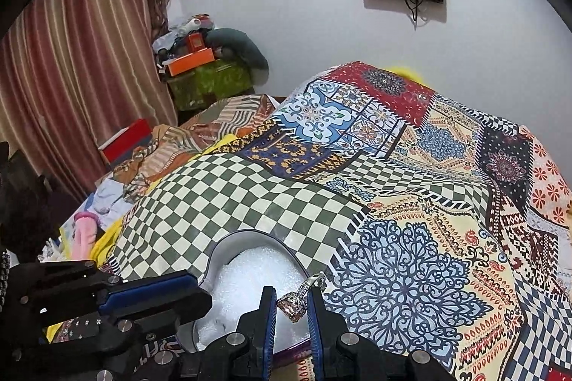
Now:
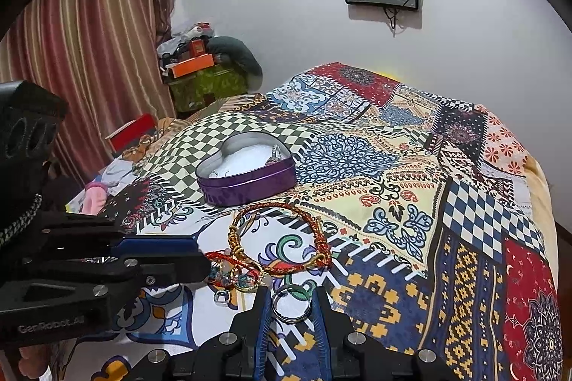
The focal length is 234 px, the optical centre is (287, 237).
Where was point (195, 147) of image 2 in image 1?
[175, 230]
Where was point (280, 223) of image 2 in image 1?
out of view
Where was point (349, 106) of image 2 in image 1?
[381, 128]
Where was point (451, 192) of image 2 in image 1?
[520, 343]
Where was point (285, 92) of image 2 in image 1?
[300, 110]
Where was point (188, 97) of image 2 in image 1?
[189, 95]
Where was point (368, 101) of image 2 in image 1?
[403, 119]
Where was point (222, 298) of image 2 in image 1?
out of view
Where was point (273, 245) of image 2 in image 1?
out of view
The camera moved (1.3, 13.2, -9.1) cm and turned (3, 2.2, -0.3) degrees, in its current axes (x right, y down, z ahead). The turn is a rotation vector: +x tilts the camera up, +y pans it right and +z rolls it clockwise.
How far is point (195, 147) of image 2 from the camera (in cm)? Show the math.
Match in image 1: (175, 230)
Lens distortion: too large to triangulate
Estimated depth ≈ 29.8 cm
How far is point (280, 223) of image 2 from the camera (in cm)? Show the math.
Match in image 1: out of view, so can't triangulate
Estimated depth ≈ 16.6 cm
